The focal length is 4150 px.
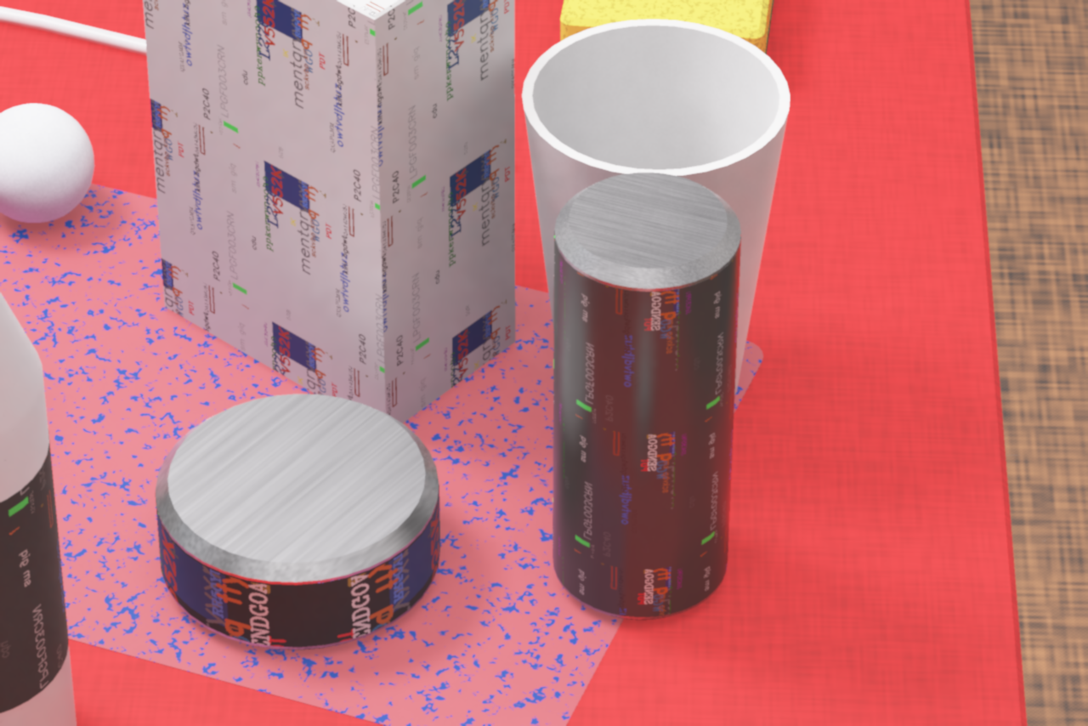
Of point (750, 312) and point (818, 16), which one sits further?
point (818, 16)

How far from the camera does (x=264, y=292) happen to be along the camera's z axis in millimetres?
1315

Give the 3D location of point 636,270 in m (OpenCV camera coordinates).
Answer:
(0.026, -0.026, 1.159)

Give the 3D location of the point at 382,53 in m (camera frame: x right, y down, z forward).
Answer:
(-0.047, -0.091, 1.218)

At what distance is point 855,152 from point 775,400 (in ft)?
0.450

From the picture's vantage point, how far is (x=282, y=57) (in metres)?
1.246

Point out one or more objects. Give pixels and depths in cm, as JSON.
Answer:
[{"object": "ball", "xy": [42, 163], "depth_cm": 136.7}]

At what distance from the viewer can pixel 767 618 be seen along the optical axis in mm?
1245

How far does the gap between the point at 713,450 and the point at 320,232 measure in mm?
153

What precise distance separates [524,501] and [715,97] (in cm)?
13.9

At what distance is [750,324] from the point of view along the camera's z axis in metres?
1.353

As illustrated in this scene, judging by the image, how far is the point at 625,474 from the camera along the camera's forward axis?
1.202 m

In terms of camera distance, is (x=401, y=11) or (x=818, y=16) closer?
(x=401, y=11)

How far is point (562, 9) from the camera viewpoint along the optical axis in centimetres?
149.2

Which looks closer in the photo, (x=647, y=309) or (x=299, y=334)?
(x=647, y=309)

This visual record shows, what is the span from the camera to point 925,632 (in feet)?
4.069

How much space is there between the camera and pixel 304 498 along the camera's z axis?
1.233 meters

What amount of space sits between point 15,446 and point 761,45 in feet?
1.382
